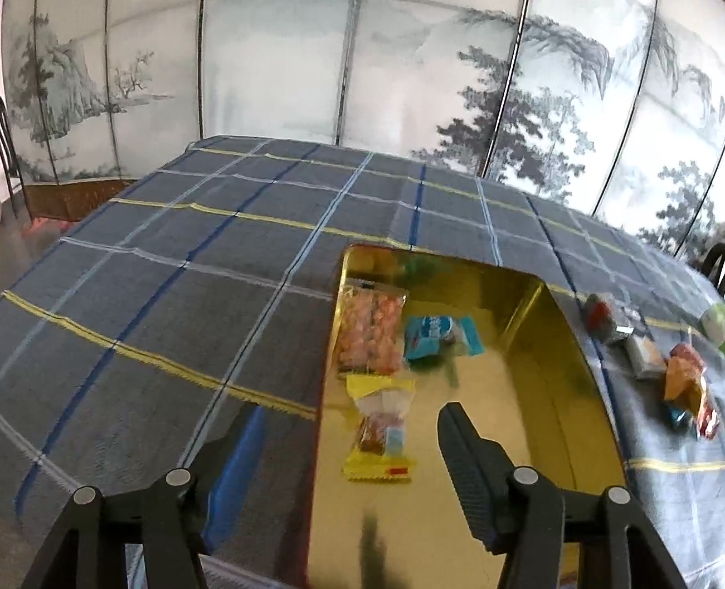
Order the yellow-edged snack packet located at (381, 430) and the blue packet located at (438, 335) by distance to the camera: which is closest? the yellow-edged snack packet
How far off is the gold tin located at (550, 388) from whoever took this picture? about 9 in
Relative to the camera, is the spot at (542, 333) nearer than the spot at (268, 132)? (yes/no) yes
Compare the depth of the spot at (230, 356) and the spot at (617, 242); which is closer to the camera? the spot at (230, 356)
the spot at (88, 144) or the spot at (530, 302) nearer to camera the spot at (530, 302)
